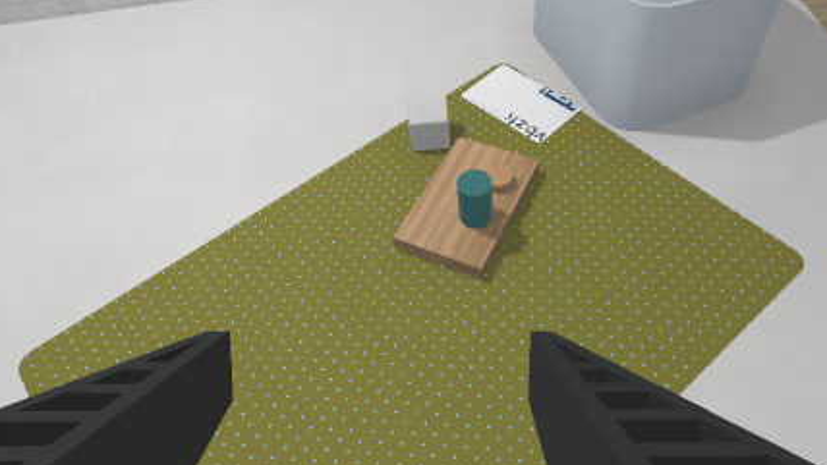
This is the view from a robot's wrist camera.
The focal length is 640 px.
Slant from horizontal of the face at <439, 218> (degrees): 0
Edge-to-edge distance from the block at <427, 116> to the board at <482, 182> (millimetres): 6
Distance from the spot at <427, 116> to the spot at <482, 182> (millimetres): 93
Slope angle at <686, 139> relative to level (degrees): 0
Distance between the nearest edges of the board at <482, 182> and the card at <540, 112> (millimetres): 27
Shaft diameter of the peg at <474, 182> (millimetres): 23
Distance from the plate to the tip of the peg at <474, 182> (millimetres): 34
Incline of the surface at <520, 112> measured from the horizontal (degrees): 0
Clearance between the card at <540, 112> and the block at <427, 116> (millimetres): 29
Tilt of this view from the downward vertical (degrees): 38
